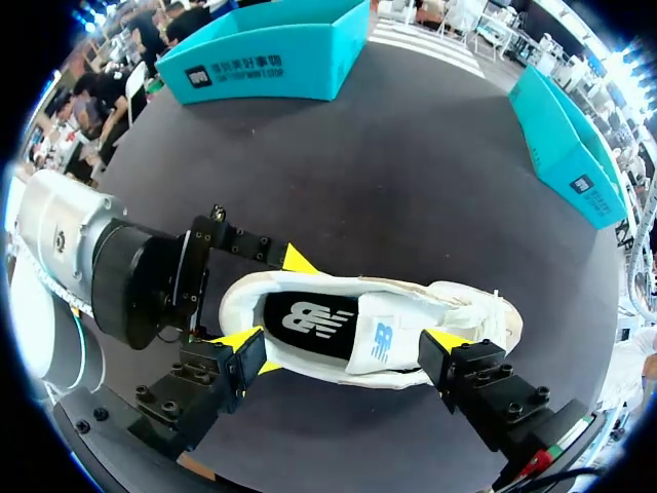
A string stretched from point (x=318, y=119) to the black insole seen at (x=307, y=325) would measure 27.9 cm.
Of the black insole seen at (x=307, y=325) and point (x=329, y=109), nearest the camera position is the black insole seen at (x=307, y=325).
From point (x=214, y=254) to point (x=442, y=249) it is 27.9 cm.
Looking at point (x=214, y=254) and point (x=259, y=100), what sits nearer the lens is point (x=214, y=254).
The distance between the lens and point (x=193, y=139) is 27.2 cm.
